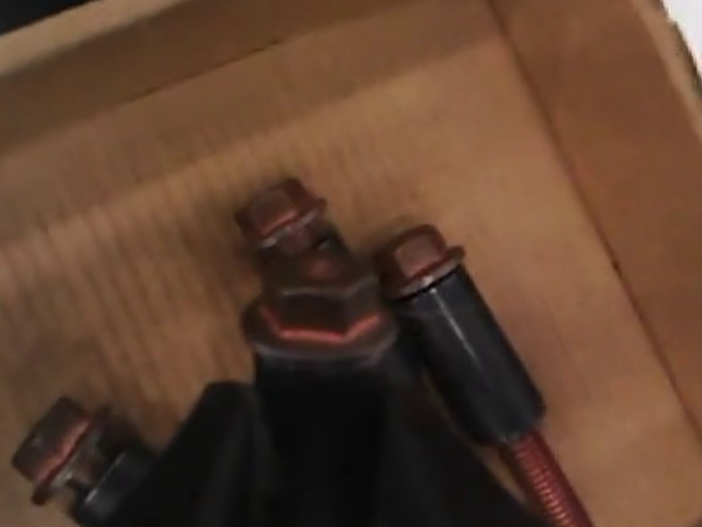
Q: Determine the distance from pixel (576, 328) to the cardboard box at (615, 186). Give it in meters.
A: 0.035 meters
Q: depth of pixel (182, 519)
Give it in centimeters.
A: 8.1 centimeters
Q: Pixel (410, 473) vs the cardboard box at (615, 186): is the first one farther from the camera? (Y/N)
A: N
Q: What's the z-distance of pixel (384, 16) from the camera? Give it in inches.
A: 7.6 inches
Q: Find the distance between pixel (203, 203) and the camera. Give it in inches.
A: 7.2 inches
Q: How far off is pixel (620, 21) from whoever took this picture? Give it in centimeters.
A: 16.9 centimeters
